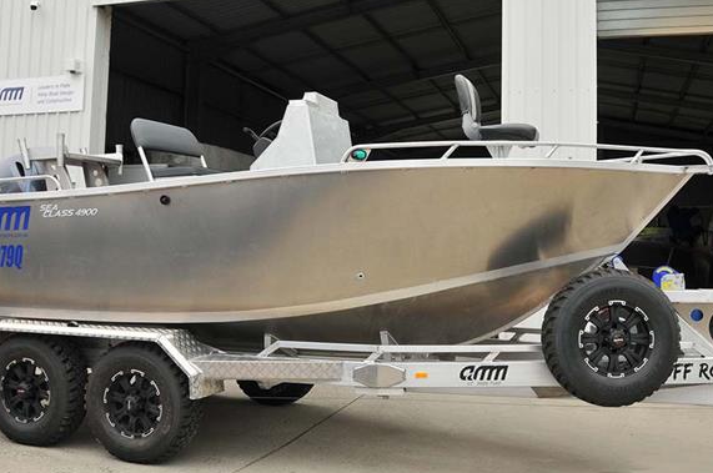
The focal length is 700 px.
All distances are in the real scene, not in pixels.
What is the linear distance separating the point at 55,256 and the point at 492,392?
9.81 feet

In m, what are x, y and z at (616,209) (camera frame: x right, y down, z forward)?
(1.40, -0.15, 3.74)

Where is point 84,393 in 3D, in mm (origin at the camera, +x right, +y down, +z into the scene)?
(-1863, 1076, 4866)

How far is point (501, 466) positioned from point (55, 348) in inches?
121

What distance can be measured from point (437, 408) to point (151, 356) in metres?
2.83

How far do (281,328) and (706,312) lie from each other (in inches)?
98.7

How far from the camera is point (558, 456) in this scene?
16.0 feet

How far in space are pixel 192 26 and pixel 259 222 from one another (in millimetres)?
9757

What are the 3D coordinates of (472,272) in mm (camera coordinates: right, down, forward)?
(639, 198, 3848)

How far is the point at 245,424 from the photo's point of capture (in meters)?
5.54

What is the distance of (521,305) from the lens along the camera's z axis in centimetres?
402

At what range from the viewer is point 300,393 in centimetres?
606

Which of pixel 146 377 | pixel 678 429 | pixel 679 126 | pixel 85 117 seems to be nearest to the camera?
pixel 146 377

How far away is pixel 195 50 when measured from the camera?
1383cm

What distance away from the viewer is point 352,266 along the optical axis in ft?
13.0

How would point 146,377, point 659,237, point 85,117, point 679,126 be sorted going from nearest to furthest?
point 146,377, point 85,117, point 659,237, point 679,126

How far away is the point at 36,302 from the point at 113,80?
918cm

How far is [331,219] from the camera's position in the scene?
394cm

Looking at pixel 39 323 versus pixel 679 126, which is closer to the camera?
pixel 39 323

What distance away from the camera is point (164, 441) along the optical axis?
14.3 feet

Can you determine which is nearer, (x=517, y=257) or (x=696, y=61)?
(x=517, y=257)

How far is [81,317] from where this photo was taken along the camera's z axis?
470cm

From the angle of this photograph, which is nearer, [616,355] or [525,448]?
[616,355]
